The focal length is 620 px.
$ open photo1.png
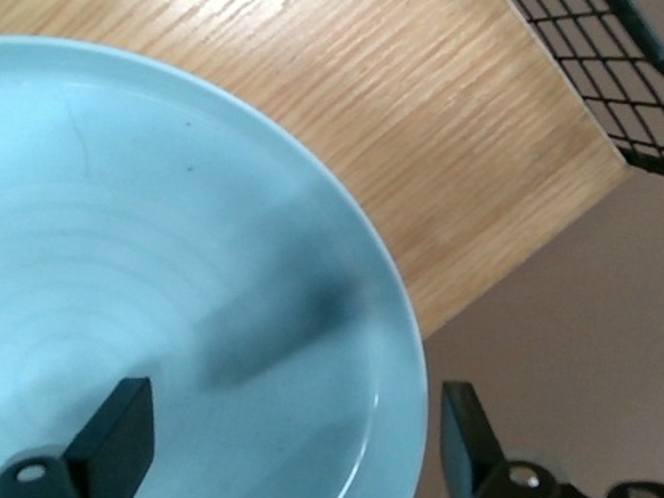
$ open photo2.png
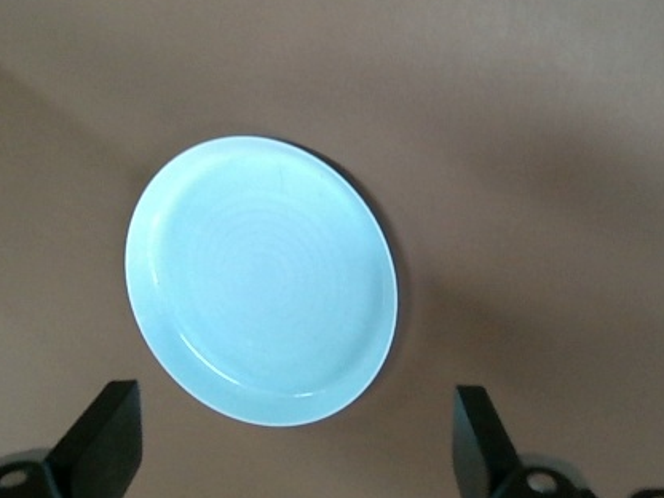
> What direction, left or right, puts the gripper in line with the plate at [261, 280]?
To reach the plate at [261, 280], the hand has to go left.
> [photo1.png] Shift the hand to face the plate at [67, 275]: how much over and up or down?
You point straight at the plate at [67, 275] after moving 5.9 centimetres left and 3.7 centimetres up.
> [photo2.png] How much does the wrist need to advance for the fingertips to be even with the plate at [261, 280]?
The axial distance from the jaws to the plate at [261, 280] is 22.8 centimetres.
